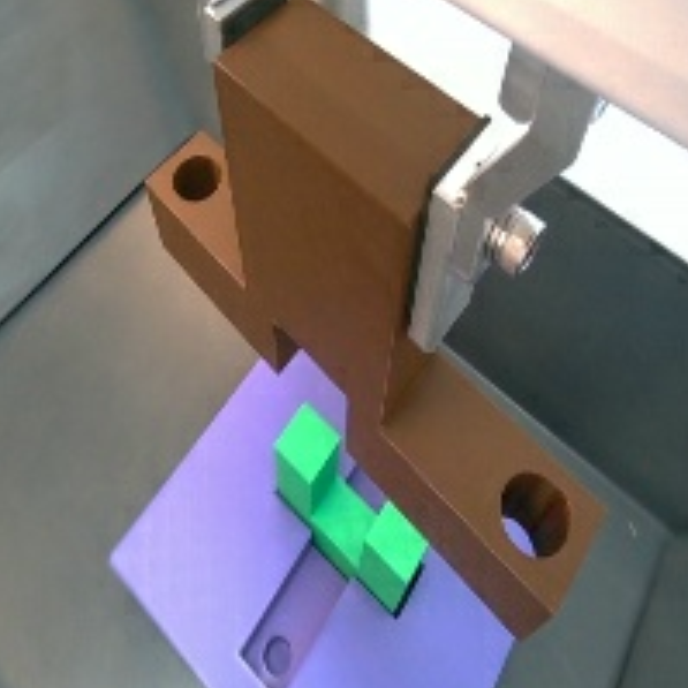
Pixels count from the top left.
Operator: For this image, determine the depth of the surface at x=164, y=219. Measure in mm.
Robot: 215
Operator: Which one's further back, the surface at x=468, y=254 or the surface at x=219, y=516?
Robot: surface at x=219, y=516
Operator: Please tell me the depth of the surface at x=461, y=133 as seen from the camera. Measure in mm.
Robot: 118
